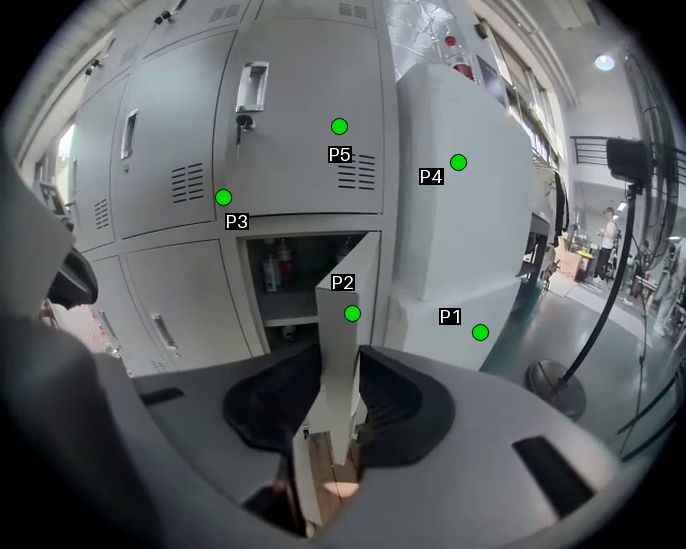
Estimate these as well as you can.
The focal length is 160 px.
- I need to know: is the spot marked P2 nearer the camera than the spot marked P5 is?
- yes
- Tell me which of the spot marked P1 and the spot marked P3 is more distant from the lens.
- the spot marked P1
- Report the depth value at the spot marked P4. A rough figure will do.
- 0.23 m
